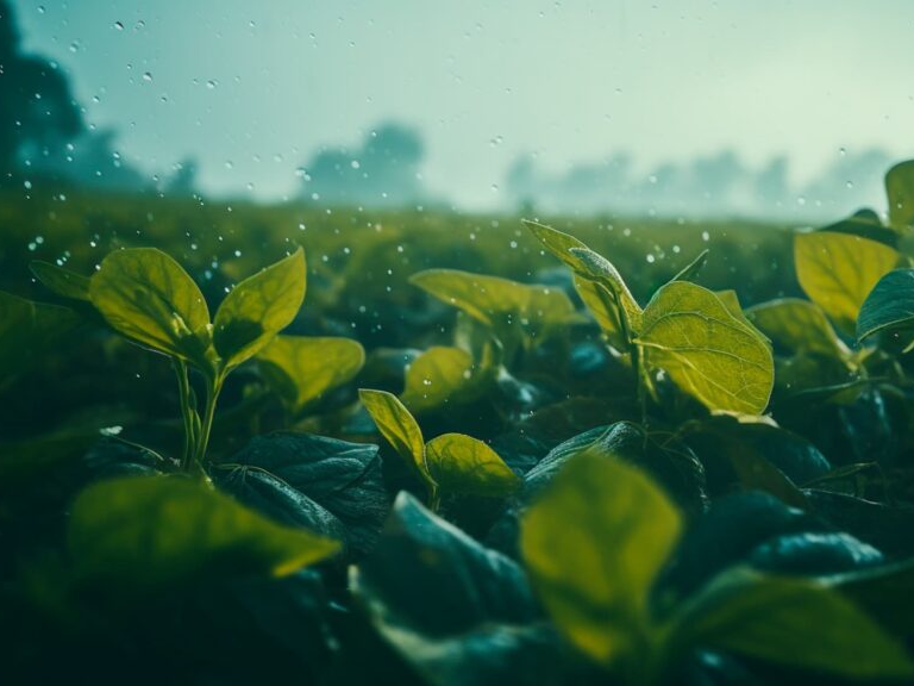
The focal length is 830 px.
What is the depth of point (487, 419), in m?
0.469
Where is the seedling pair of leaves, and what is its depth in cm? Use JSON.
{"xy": [732, 611], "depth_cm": 19.3}
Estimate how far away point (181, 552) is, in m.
0.219
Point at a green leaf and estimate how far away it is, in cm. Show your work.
Position in the image: (179, 535)
Edge pixels: (69, 528), (337, 549)
Apparent size = sqrt((337 - 69)^2 + (549 - 528)^2) = 269 px
Physical size ≈ 7.0 cm
Distance = focal length * physical size / apparent size = 830 * 7.0 / 269 = 21.6 cm
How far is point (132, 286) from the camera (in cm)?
32.7
